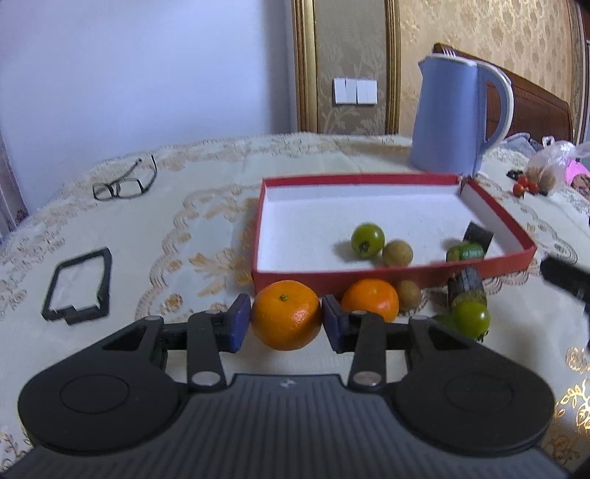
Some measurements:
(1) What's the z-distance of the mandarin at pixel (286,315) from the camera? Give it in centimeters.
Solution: Approximately 13.3 cm.
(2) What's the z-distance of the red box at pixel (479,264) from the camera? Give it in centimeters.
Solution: Approximately 20.9 cm.
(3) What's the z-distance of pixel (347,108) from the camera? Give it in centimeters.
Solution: Approximately 88.8 cm.
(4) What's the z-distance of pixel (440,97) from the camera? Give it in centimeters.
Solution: Approximately 38.3 cm.
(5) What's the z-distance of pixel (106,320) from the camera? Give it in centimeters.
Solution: Approximately 20.7 cm.
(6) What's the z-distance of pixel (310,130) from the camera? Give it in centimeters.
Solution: Approximately 89.4 cm.
